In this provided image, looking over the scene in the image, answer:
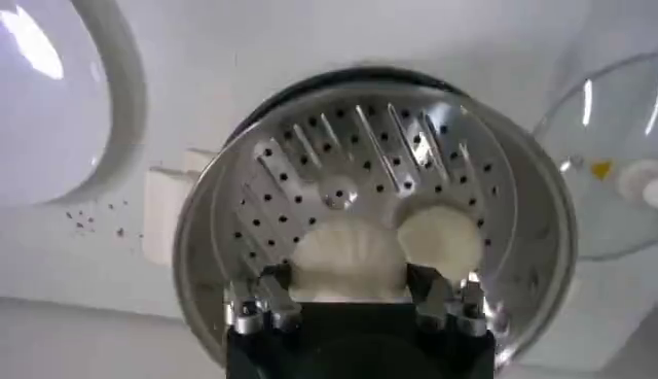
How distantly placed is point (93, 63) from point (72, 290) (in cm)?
35.4

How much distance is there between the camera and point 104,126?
40.5 cm

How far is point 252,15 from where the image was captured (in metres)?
0.37

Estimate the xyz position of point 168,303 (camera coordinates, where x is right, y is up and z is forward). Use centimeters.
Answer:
(-26.4, -17.1, 54.2)

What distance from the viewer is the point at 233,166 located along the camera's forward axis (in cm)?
28.8

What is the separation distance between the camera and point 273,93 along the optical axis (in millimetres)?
415

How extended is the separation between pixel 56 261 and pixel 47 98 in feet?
0.80

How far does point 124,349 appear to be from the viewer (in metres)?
0.50

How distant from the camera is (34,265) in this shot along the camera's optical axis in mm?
494

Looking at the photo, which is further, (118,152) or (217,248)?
(118,152)

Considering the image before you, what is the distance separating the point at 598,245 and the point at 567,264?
35.4cm

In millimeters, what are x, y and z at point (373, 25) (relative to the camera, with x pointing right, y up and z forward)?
(46, 194, 386)

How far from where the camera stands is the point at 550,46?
1.329ft

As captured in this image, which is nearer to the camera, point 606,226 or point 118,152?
point 118,152

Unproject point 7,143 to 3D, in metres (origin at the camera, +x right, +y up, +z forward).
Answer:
(-0.401, 0.065, 0.416)

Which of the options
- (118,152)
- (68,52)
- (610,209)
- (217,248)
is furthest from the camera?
(610,209)

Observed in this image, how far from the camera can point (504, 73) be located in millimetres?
416

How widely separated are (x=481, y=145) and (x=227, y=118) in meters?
0.29

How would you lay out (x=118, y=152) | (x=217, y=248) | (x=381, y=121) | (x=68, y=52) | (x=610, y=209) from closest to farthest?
1. (x=381, y=121)
2. (x=217, y=248)
3. (x=68, y=52)
4. (x=118, y=152)
5. (x=610, y=209)

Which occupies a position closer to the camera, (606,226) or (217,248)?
(217,248)

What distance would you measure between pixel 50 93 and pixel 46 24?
75 millimetres

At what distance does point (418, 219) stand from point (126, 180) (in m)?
0.38

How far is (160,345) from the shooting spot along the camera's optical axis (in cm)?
51.9
